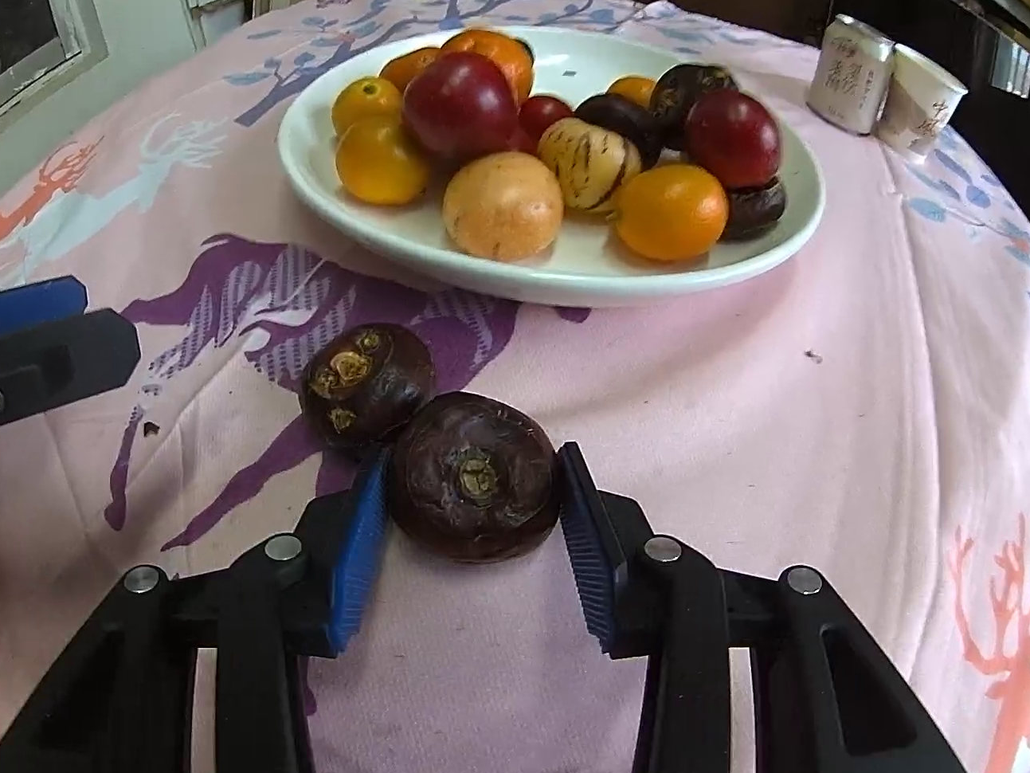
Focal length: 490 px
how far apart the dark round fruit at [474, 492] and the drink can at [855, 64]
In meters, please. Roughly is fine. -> 0.40 m
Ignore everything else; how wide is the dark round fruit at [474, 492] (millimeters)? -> 40 mm
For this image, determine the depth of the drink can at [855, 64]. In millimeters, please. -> 246 mm
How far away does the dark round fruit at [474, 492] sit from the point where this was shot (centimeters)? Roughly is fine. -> 10 cm
